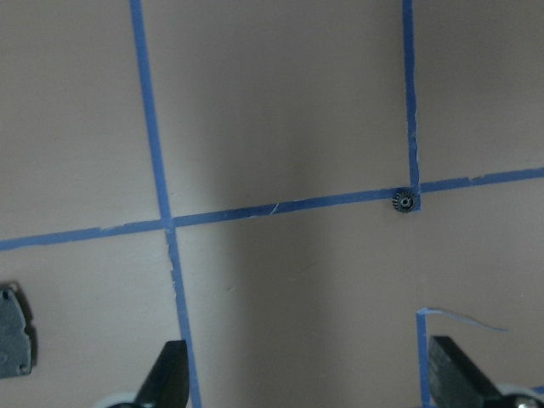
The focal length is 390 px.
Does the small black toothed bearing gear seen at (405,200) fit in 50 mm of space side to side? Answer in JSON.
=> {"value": true}
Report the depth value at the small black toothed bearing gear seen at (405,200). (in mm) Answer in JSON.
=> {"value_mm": 384}
